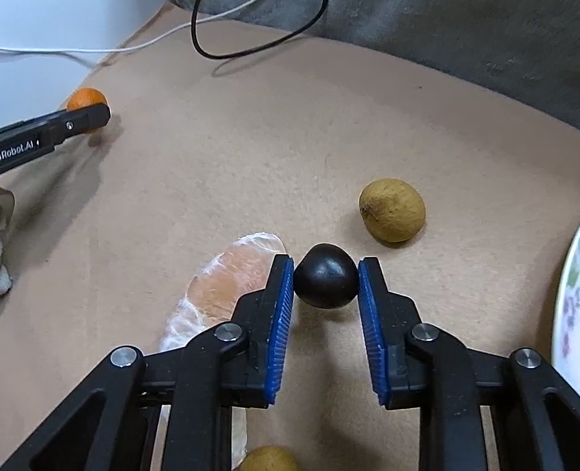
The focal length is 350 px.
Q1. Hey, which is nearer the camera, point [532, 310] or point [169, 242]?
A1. point [532, 310]

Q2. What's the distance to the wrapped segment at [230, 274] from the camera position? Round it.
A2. 15 centimeters

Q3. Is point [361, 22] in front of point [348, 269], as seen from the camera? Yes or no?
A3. no

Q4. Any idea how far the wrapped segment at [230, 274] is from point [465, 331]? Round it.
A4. 10 centimeters

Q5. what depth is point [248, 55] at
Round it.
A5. 25 centimeters

